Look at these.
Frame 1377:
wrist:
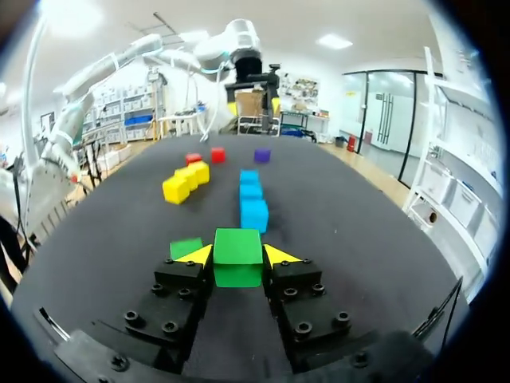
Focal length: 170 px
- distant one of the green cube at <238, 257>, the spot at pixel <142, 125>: The spot at pixel <142, 125>
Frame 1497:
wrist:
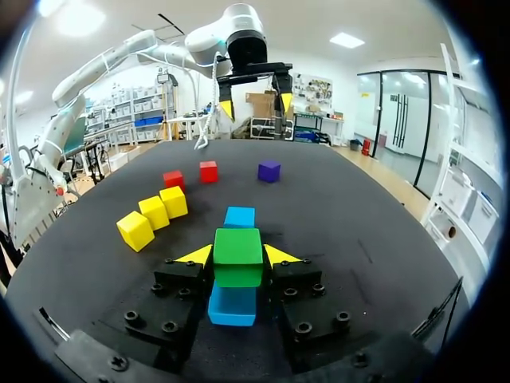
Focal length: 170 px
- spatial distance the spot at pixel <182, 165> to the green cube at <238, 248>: 32.3 centimetres
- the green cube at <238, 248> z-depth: 9.5 centimetres
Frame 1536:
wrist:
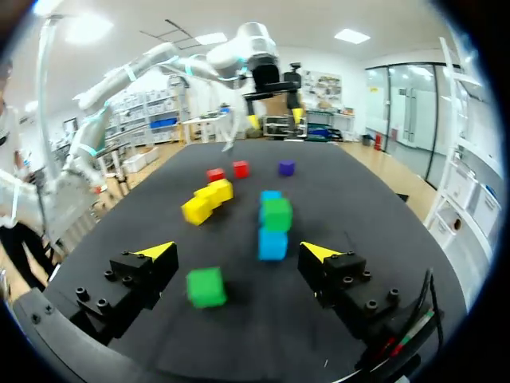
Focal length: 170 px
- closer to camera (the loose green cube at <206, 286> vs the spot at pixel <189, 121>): The loose green cube at <206, 286>
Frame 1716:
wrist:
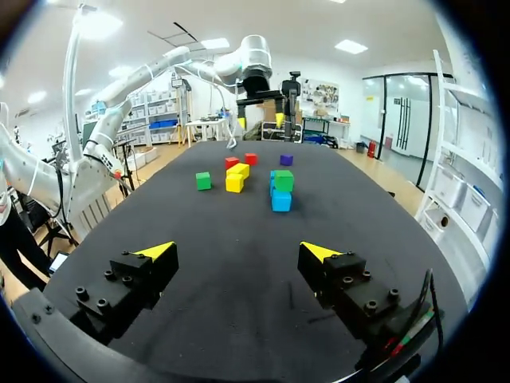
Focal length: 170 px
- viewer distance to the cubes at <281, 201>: 28.5 centimetres
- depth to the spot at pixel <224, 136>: 353.5 centimetres
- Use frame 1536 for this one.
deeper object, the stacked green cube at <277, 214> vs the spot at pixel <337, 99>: The spot at pixel <337, 99>
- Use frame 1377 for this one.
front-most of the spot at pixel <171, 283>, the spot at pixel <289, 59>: The spot at pixel <171, 283>
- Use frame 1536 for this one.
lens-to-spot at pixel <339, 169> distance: 42.3 centimetres
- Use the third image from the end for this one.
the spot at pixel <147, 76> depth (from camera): 335.3 centimetres
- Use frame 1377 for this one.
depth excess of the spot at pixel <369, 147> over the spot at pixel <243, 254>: 321.9 centimetres
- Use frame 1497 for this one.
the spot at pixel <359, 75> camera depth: 324.4 centimetres
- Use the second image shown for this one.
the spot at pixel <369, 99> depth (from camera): 313.5 centimetres
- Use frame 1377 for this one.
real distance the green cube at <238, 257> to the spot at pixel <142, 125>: 487.8 centimetres
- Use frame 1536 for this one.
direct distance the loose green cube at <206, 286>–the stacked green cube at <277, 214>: 10.7 centimetres
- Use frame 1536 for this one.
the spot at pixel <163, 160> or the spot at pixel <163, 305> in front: The spot at pixel <163, 305>
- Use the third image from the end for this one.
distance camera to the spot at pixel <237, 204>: 24.7 centimetres
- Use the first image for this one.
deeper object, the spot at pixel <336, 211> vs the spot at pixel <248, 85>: The spot at pixel <248, 85>
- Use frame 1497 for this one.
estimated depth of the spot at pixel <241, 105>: 397.3 centimetres
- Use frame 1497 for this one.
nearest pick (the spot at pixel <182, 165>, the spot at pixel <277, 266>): The spot at pixel <277, 266>
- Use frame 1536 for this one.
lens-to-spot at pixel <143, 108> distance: 393.4 centimetres
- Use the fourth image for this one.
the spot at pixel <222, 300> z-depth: 14.5 centimetres
